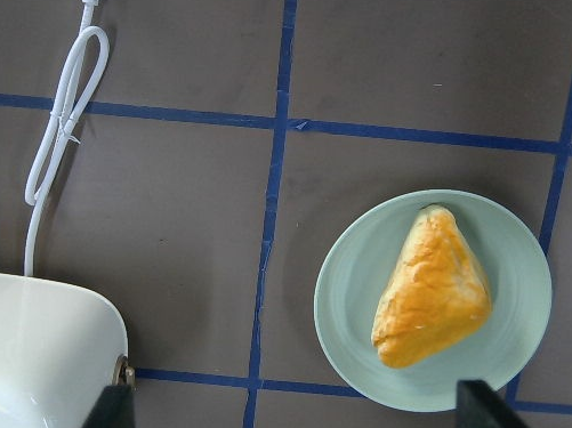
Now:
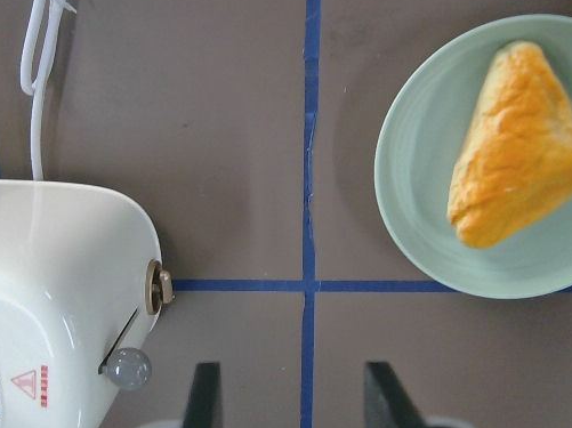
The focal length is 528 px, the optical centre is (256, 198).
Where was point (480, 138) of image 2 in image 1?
[399, 282]
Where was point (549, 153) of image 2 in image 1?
[452, 302]
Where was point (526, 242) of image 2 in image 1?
[436, 364]
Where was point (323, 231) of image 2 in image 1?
[269, 338]
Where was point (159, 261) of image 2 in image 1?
[126, 356]
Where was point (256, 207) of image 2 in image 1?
[214, 312]
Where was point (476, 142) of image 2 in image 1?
[397, 284]
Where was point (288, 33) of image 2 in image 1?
[254, 176]
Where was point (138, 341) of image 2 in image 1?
hidden
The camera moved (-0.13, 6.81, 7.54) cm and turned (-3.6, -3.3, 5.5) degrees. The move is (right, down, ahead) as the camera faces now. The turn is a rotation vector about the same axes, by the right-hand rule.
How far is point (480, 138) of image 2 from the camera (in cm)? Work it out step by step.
Same point in image 1: (399, 282)
Lens distortion: small
Without the rotation = (399, 282) rotated by (3.6, 3.3, -5.5) degrees = (437, 234)
Shift in y = 234 - 138 = 96 px
Pixels from centre = 234 - 198 = 36 px
Depth = (focal length * move down - pixels from centre * move ahead) / shift = (528 * 6.81 - 36 * 7.54) / 96 = (3595.68 - 271.44) / 96 = 3324.24 / 96 = 34.6 cm
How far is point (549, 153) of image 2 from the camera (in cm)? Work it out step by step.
Same point in image 1: (452, 302)
Lens distortion: small
Without the rotation = (452, 302) rotated by (3.6, 3.3, -5.5) degrees = (493, 249)
Shift in y = 249 - 153 = 96 px
Pixels from centre = 249 - 198 = 51 px
Depth = (focal length * move down - pixels from centre * move ahead) / shift = (528 * 6.81 - 51 * 7.54) / 96 = (3595.68 - 384.54) / 96 = 3211.14 / 96 = 33.4 cm
